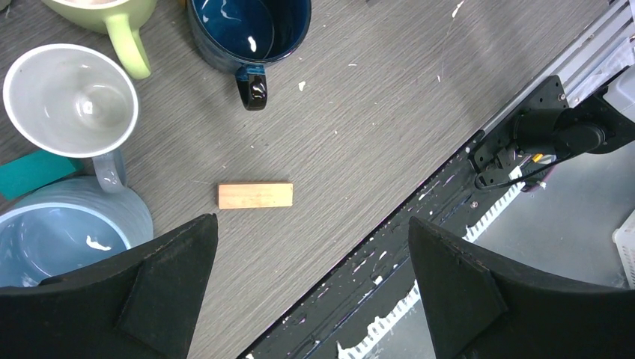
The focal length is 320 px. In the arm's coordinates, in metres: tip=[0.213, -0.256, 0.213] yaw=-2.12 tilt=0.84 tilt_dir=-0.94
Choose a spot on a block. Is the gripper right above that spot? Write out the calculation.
Block: pixel (239, 194)
Going straight down, the gripper lands at: (238, 179)
Gap right in the picture: about -0.002 m
Gap up in the picture: about -0.013 m
Picture right, in the arm's axes = (cos(yaw), sin(yaw)) = (cos(-2.12), sin(-2.12)) = (-0.522, -0.853)
Picture up, in the arm's axes = (-sin(yaw), cos(yaw)) = (0.853, -0.522)
Move = gap right * picture right + gap up * picture up = -0.002 * (-0.522, -0.853) + (-0.013) * (0.853, -0.522) = (-0.010, 0.008) m
Target = tip + move = (0.213, -0.256) + (-0.010, 0.008) = (0.203, -0.248) m
Distance to move = sqrt((-0.010)^2 + 0.008^2) = 0.013 m
Lined up (within 0.02 m)? 0.013 < 0.02, so yes
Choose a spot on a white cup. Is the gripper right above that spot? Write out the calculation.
White cup: pixel (69, 93)
Going straight down, the gripper lands at: (238, 179)
Gap right in the picture: about -0.133 m
Gap up in the picture: about 0.075 m
Picture right, in the arm's axes = (cos(yaw), sin(yaw)) = (cos(-2.12), sin(-2.12)) = (-0.522, -0.853)
Picture up, in the arm's axes = (-sin(yaw), cos(yaw)) = (0.853, -0.522)
Move = gap right * picture right + gap up * picture up = -0.133 * (-0.522, -0.853) + 0.075 * (0.853, -0.522) = (0.133, 0.074) m
Target = tip + move = (0.213, -0.256) + (0.133, 0.074) = (0.346, -0.182) m
Distance to move = sqrt(0.133^2 + 0.074^2) = 0.152 m
Lined up (within 0.02 m)? 0.152 >= 0.02, so no
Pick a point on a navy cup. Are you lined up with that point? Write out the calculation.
Navy cup: pixel (250, 31)
Going straight down, the gripper lands at: (238, 179)
Gap right in the picture: about 0.012 m
Gap up in the picture: about 0.143 m
Picture right, in the arm's axes = (cos(yaw), sin(yaw)) = (cos(-2.12), sin(-2.12)) = (-0.522, -0.853)
Picture up, in the arm's axes = (-sin(yaw), cos(yaw)) = (0.853, -0.522)
Move = gap right * picture right + gap up * picture up = 0.012 * (-0.522, -0.853) + 0.143 * (0.853, -0.522) = (0.116, -0.085) m
Target = tip + move = (0.213, -0.256) + (0.116, -0.085) = (0.329, -0.341) m
Distance to move = sqrt(0.116^2 + (-0.085)^2) = 0.144 m
Lined up (within 0.02 m)? 0.144 >= 0.02, so no
